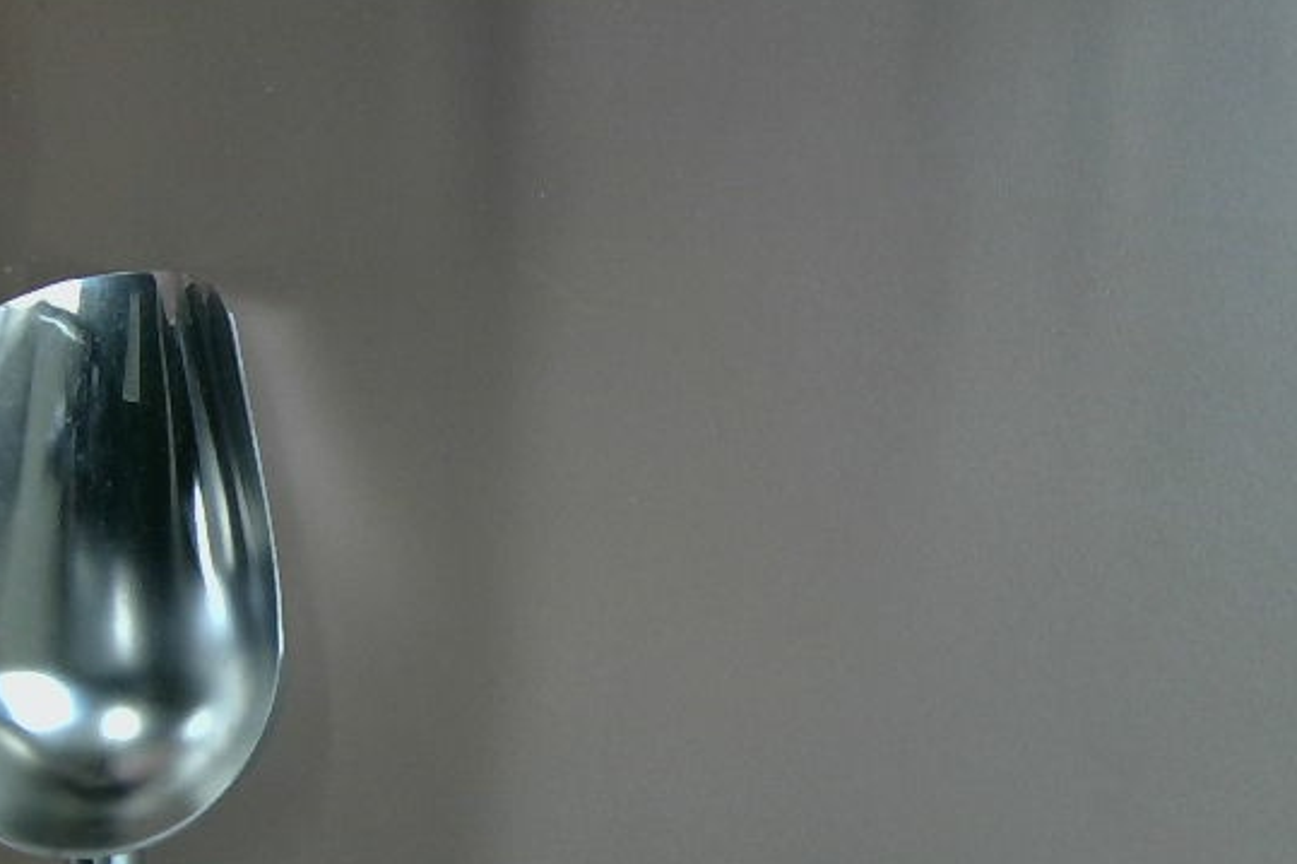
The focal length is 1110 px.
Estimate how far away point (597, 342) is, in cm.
29.8
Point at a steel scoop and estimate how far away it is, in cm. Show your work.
Pixel: (92, 646)
Edges: (55, 852), (162, 275)
Size in pixels = sqrt((162 - 55)^2 + (852 - 275)^2) = 587 px
Physical size ≈ 14.6 cm
Distance from the camera = focal length * physical size / size in pixels = 1110 * 14.6 / 587 = 27.6 cm
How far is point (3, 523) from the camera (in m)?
0.284
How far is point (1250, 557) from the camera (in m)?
0.290
